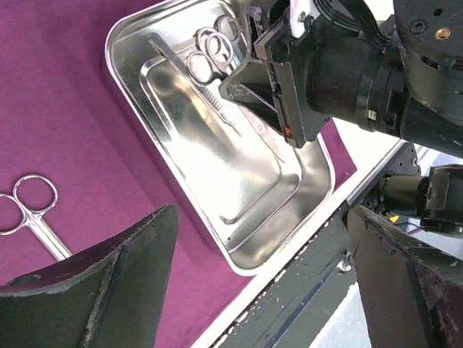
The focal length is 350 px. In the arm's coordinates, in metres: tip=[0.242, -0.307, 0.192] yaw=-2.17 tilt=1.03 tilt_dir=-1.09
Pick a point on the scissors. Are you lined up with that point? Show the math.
Scissors: at (32, 218)
Spot straight below the gripper: (134, 191)
Error right in the image ≈ -0.074 m
Error up in the image ≈ -0.016 m
Image right, in the arm's axes = (cos(yaw), sin(yaw)) = (cos(-2.17), sin(-2.17)) = (-0.564, -0.826)
Image up, in the arm's axes = (-sin(yaw), cos(yaw)) = (0.826, -0.564)
Move = error right × image right + error up × image up = -0.074 × (-0.564, -0.826) + (-0.016) × (0.826, -0.564) = (0.029, 0.070) m
New position = tip + move = (0.242, -0.307) + (0.029, 0.070) = (0.271, -0.237) m
Distance to move = √(0.029² + 0.070²) = 0.076 m
Lined up (within 0.02 m)? 0.076 ≥ 0.02, so no
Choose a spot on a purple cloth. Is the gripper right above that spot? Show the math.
Purple cloth: at (54, 123)
Spot straight below the gripper: (134, 191)
Error right in the image ≈ -0.059 m
Error up in the image ≈ 0.053 m
Image right, in the arm's axes = (cos(yaw), sin(yaw)) = (cos(-2.17), sin(-2.17)) = (-0.564, -0.826)
Image up, in the arm's axes = (-sin(yaw), cos(yaw)) = (0.826, -0.564)
Move = error right × image right + error up × image up = -0.059 × (-0.564, -0.826) + 0.053 × (0.826, -0.564) = (0.077, 0.019) m
New position = tip + move = (0.242, -0.307) + (0.077, 0.019) = (0.319, -0.288) m
Distance to move = √(0.077² + 0.019²) = 0.079 m
Lined up (within 0.02 m)? 0.079 ≥ 0.02, so no
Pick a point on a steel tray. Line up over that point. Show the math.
Steel tray: at (253, 188)
Spot straight below the gripper: (134, 191)
Error right in the image ≈ 0.127 m
Error up in the image ≈ -0.003 m
Image right, in the arm's axes = (cos(yaw), sin(yaw)) = (cos(-2.17), sin(-2.17)) = (-0.564, -0.826)
Image up, in the arm's axes = (-sin(yaw), cos(yaw)) = (0.826, -0.564)
Move = error right × image right + error up × image up = 0.127 × (-0.564, -0.826) + (-0.003) × (0.826, -0.564) = (-0.074, -0.103) m
New position = tip + move = (0.242, -0.307) + (-0.074, -0.103) = (0.168, -0.410) m
Distance to move = √((-0.074)² + (-0.103)²) = 0.127 m
Lined up before moving (within 0.02 m)? 0.127 ≥ 0.02, so no
